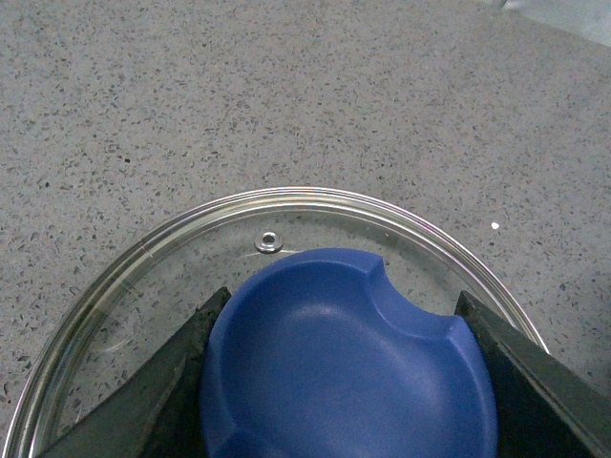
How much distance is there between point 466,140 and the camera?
23.2 centimetres

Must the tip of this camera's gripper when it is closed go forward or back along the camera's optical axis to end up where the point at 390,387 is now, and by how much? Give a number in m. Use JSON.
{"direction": "back", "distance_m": 0.021}

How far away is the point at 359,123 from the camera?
0.221 metres

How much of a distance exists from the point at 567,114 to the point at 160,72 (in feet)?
0.899

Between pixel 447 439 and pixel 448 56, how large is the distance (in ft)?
0.916

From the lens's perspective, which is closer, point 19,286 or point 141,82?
point 19,286

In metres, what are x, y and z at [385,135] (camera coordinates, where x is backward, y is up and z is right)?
(-0.220, 0.058, 0.046)

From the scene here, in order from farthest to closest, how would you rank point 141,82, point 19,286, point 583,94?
point 583,94 > point 141,82 > point 19,286

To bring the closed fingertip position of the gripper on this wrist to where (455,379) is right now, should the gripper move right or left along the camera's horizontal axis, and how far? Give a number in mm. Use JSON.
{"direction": "right", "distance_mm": 21}

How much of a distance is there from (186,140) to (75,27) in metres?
0.111

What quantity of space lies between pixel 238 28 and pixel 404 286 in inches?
7.86

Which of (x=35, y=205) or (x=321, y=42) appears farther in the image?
(x=321, y=42)

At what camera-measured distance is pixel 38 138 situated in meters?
0.176

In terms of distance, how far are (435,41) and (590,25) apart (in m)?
0.164

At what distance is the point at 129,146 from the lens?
7.19 inches

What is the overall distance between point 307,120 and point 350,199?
73 mm

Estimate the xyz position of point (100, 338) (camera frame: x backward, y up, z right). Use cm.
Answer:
(-13.6, -3.7, -7.4)

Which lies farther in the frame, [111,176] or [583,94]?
[583,94]

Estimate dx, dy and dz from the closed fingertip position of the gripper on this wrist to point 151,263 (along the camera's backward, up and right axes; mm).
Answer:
(-40, 8, -68)

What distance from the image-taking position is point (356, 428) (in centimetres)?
7.8

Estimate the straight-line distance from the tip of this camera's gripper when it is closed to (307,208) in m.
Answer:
0.069

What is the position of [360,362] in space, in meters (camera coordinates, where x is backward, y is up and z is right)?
(-0.084, -0.028, 0.012)

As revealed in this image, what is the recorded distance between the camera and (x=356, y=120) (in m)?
0.222

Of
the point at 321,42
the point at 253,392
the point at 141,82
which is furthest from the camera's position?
the point at 321,42

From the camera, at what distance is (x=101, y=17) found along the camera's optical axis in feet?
0.755

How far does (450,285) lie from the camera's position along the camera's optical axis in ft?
0.550

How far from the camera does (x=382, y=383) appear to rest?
0.081 metres
